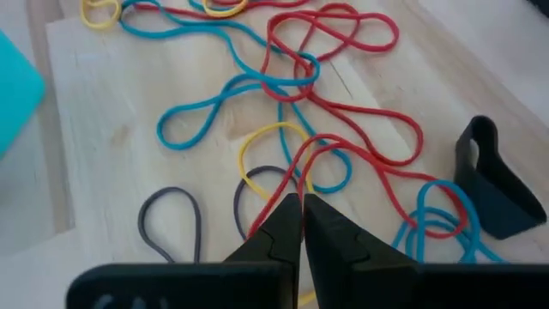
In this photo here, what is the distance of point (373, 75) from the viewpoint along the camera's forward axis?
171mm

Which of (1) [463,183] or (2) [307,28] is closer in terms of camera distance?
(1) [463,183]

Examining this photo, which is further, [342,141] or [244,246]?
[342,141]

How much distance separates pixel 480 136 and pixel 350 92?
0.231ft

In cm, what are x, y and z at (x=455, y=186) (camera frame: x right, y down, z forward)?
(8.6, 1.4, 13.2)

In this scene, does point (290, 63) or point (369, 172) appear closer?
point (369, 172)

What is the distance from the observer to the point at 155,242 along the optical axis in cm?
13.5

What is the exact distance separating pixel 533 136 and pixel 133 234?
0.724 feet

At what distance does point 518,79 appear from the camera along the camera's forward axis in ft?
0.55

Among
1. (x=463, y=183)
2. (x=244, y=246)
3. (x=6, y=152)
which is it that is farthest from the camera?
(x=6, y=152)

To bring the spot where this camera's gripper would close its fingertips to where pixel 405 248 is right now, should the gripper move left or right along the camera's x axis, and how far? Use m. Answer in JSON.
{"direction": "right", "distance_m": 0.051}

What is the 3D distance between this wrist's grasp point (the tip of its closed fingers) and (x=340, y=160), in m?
0.05

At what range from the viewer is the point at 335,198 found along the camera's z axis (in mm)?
142

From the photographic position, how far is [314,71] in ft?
0.56

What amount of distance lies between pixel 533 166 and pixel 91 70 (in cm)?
26.5

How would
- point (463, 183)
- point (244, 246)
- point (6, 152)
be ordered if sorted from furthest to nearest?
point (6, 152) > point (463, 183) > point (244, 246)

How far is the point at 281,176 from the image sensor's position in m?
0.15

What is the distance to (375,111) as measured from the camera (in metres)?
0.16

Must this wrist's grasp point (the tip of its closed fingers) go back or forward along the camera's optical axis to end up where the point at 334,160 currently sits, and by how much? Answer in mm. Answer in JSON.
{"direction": "forward", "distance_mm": 40}

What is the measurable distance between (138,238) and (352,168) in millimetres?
114

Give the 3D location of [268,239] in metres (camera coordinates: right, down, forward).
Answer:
(-0.002, 0.020, 0.068)

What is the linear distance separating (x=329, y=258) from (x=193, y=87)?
137 millimetres

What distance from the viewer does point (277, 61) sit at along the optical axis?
6.96 inches

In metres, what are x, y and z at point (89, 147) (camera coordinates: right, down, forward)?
(-0.106, -0.006, 0.156)

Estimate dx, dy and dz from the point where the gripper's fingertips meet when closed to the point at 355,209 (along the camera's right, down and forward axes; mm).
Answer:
(29, 7, 30)

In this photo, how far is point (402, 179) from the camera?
0.14m
